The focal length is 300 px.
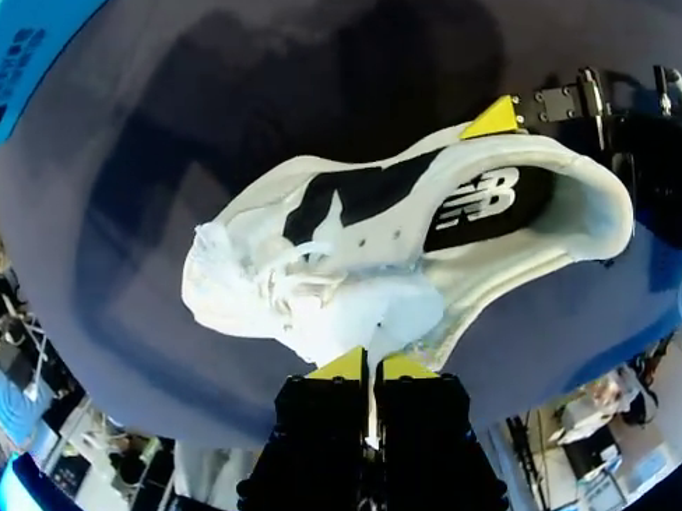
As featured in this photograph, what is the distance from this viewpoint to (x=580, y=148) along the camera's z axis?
17.1 cm

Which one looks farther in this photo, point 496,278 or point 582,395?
point 582,395

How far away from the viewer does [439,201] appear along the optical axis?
114 millimetres

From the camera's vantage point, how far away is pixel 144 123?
19.6cm

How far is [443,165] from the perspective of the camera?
12.3 cm

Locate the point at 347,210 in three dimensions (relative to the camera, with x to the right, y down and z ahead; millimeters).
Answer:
(3, -22, 143)

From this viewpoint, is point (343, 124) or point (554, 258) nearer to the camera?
point (554, 258)

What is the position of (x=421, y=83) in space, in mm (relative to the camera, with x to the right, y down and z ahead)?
(52, -117, 170)

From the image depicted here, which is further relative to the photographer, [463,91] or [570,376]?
[570,376]

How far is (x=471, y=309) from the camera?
0.446 ft

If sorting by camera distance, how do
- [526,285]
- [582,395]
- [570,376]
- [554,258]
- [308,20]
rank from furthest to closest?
[582,395]
[570,376]
[526,285]
[308,20]
[554,258]

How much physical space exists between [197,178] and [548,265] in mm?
250

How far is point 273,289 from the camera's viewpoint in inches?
6.20

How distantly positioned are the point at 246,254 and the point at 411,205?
99 millimetres

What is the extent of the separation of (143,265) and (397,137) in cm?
27.3

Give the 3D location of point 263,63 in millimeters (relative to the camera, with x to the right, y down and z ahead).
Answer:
(-59, -134, 172)

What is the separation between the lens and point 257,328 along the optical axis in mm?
184

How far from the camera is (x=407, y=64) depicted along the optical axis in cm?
16.5

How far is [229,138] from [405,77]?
135 millimetres

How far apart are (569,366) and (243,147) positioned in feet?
1.429

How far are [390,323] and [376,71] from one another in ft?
0.523

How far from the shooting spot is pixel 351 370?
10.0cm

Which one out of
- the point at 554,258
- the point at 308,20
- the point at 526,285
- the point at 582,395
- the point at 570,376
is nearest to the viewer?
the point at 554,258
